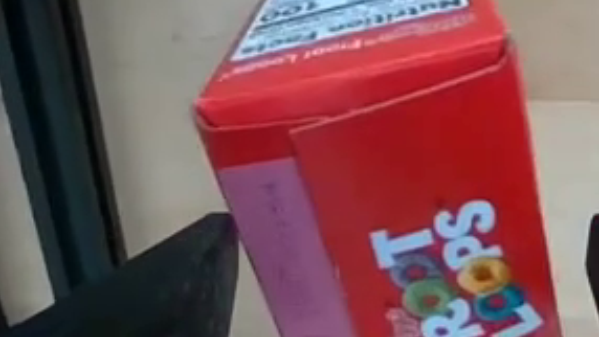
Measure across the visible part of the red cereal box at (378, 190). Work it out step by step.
True size ≈ 4.2 cm
Edges: (235, 219), (533, 159)
Apparent size = sqrt((533 - 235)^2 + (219 - 159)^2) = 304 px
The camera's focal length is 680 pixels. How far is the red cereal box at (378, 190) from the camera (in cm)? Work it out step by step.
Distance = focal length * true size / apparent size = 680 * 4.2 / 304 = 9.4 cm
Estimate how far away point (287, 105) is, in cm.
8.9
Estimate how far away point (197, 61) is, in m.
0.225
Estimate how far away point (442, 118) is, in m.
0.088
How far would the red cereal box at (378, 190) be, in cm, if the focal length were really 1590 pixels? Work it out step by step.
Distance = focal length * true size / apparent size = 1590 * 4.2 / 304 = 22.0 cm
